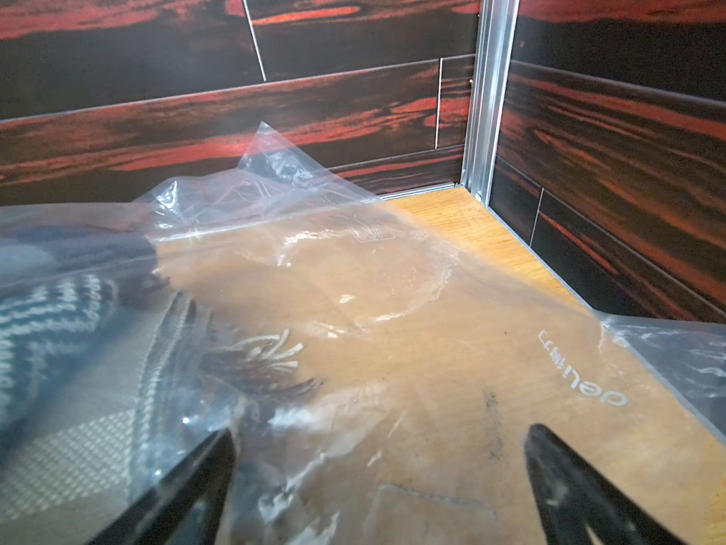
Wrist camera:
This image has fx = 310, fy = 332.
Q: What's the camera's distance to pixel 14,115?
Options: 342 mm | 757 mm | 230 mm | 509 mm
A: 342 mm
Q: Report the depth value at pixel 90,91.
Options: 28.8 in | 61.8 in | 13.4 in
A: 13.4 in
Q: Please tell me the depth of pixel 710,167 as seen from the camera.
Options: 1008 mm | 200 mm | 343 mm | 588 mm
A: 200 mm
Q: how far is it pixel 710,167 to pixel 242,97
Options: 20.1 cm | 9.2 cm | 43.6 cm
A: 43.6 cm
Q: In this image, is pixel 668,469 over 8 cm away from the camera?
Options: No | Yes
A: Yes
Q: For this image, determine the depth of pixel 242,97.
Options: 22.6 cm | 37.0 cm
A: 37.0 cm
